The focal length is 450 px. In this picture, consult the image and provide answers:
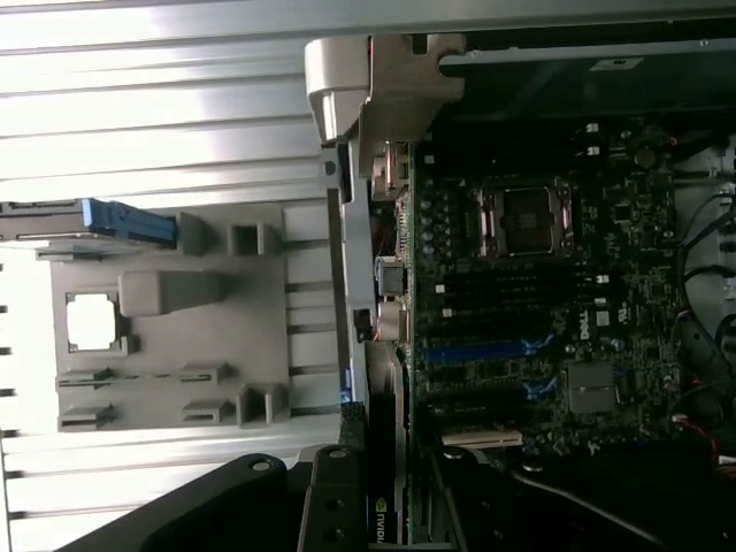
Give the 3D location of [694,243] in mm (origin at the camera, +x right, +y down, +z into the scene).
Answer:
(288, -34, 395)

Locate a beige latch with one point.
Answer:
[368,92]

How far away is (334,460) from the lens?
103 millimetres

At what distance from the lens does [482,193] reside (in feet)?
1.348

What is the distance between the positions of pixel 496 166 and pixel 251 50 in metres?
0.256

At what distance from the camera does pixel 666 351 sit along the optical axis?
42.1cm

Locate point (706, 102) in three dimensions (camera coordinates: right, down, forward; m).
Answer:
(0.294, -0.155, 0.388)

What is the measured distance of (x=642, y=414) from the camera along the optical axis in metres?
0.422

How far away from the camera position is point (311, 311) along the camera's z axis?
434 millimetres

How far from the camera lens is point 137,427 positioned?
425mm

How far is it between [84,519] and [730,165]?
0.711 meters

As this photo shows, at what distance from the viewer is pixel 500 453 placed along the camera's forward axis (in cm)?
41.8

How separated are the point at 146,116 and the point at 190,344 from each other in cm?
22.1

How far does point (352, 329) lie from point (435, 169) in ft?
0.678

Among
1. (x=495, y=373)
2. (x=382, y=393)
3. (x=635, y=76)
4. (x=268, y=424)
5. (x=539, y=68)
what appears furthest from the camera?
(x=495, y=373)

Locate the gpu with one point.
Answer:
(386, 496)

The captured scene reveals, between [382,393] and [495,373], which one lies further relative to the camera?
[495,373]

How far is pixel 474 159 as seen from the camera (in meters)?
0.412

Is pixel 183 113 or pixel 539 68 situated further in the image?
pixel 183 113
